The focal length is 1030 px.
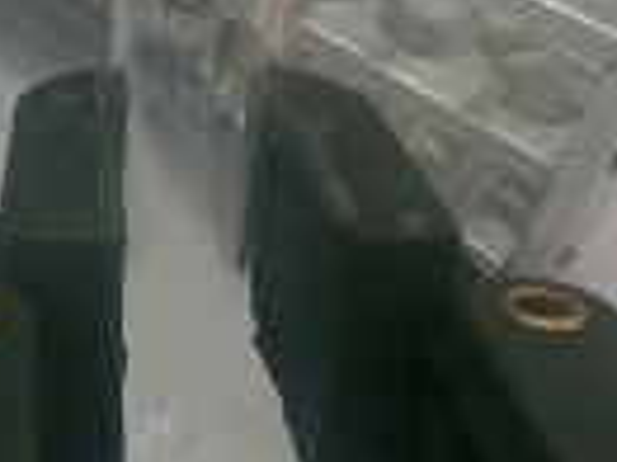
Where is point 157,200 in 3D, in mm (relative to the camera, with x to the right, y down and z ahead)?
(-13, -3, 90)

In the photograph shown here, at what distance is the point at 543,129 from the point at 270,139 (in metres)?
0.096

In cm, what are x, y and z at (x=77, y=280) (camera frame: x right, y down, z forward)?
(-1.8, 0.4, 7.7)

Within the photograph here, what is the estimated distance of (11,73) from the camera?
9.24 inches

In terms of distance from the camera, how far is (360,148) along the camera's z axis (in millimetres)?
90

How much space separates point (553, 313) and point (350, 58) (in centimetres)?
12.1

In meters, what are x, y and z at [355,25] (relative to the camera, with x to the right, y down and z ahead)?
(0.008, -0.038, 0.193)

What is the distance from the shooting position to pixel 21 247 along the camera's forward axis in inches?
2.97

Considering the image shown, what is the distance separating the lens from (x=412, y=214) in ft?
0.266

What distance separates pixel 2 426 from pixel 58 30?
0.648 feet

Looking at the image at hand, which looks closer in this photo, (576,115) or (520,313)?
(520,313)

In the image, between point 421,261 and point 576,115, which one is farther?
point 576,115

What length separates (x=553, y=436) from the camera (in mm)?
65

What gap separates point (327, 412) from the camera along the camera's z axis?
0.083m

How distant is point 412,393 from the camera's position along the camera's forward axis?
0.272 ft

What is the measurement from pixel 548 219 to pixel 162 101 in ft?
0.382

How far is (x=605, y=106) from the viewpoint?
16.3 centimetres

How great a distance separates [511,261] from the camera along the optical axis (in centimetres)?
20.0

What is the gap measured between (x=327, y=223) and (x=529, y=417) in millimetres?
22

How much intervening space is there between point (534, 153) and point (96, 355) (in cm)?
11.6
